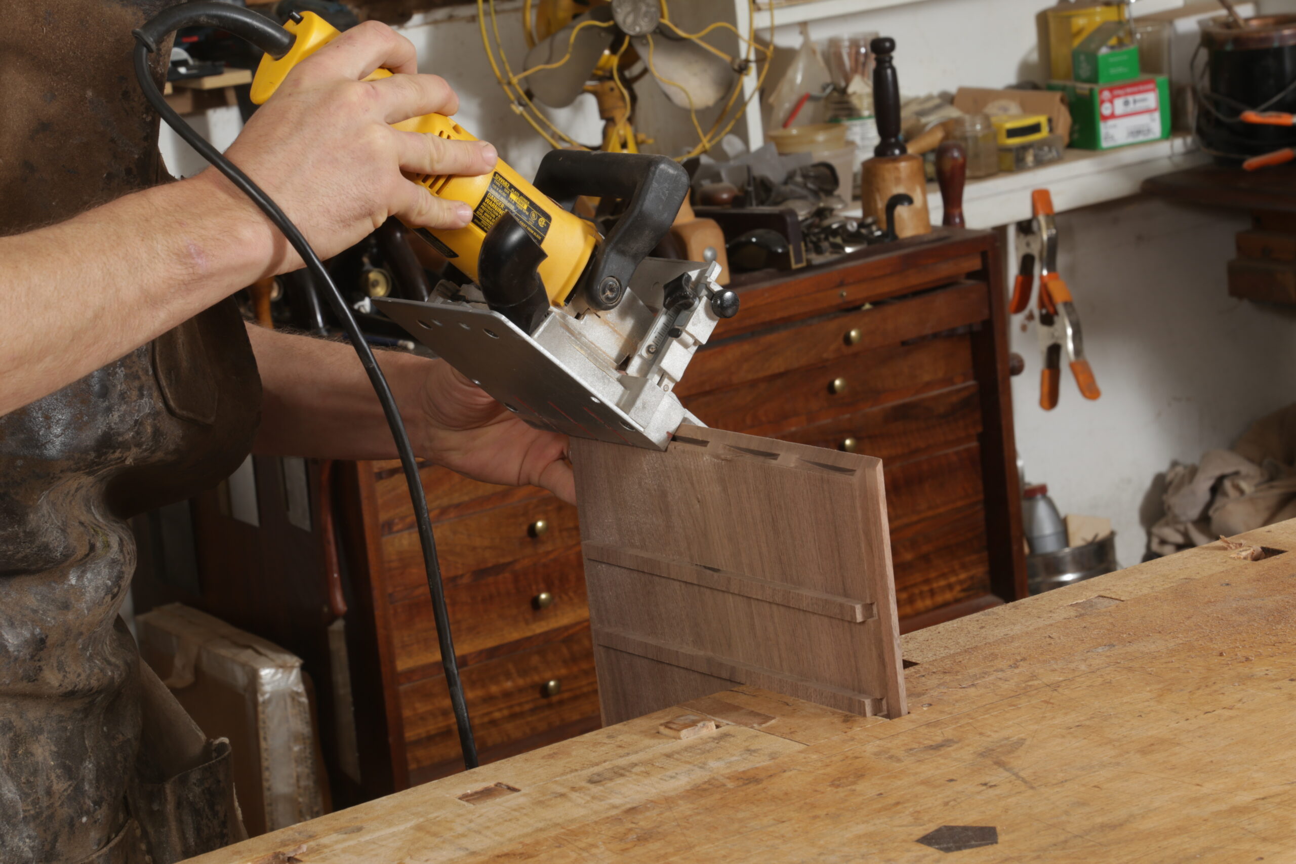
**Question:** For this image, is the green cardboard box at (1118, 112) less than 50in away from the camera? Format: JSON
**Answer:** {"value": false}

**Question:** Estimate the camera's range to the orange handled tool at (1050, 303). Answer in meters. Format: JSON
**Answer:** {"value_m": 2.093}

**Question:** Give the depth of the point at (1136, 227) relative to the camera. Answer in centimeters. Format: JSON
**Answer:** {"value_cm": 245.5}

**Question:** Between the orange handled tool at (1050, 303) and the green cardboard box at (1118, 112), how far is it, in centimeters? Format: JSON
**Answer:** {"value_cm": 25.7}

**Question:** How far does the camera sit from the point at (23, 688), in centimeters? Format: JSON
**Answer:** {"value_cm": 117.7}

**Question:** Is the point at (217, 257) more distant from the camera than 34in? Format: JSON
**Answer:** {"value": true}

